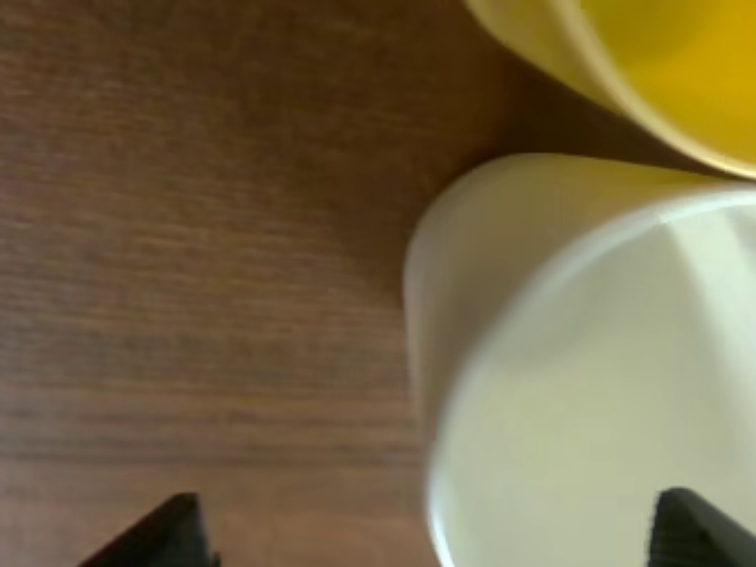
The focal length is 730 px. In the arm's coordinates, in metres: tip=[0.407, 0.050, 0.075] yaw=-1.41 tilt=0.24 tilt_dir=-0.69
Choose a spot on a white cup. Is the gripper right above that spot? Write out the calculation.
White cup: pixel (640, 295)
Going straight down, the gripper lands at: (372, 310)
Error right in the picture: about 0.061 m
Error up in the picture: about 0.005 m
Picture right, in the arm's axes = (cos(yaw), sin(yaw)) = (cos(-1.41), sin(-1.41)) = (0.160, -0.987)
Picture up, in the arm's axes = (-sin(yaw), cos(yaw)) = (0.987, 0.160)
Move = error right * picture right + error up * picture up = 0.061 * (0.160, -0.987) + 0.005 * (0.987, 0.160) = (0.015, -0.059) m
Target = tip + move = (0.407, 0.050) + (0.015, -0.059) = (0.422, -0.009) m
Length of the move = sqrt(0.015^2 + (-0.059)^2) = 0.061 m
Lined up (within 0.02 m)? 0.061 >= 0.02, so no
